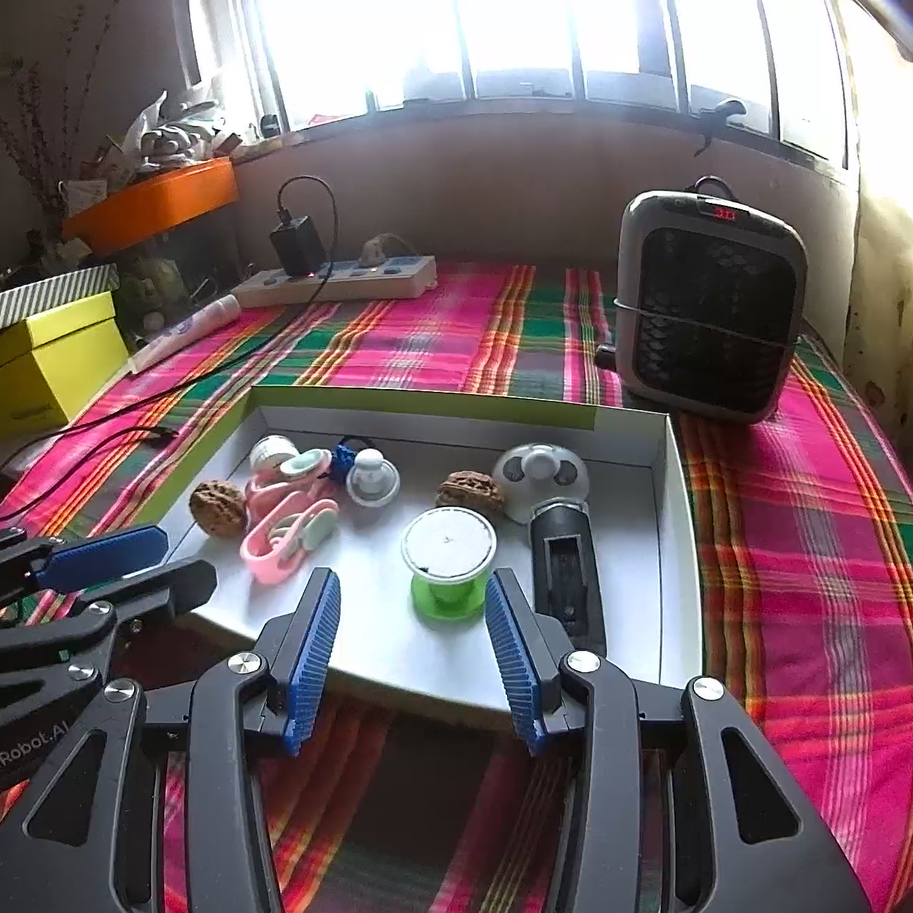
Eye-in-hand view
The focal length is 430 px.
To grasp the white lid near (448, 543), what opening width is needed? Round it.
approx. 3cm
which of the white lid near (448, 543) and the yellow box near (66, 372) does the camera see from farther away
the yellow box
Tell me how far it is between the yellow box near (66, 372) and the white lid near (448, 543). Round it.
approx. 46cm
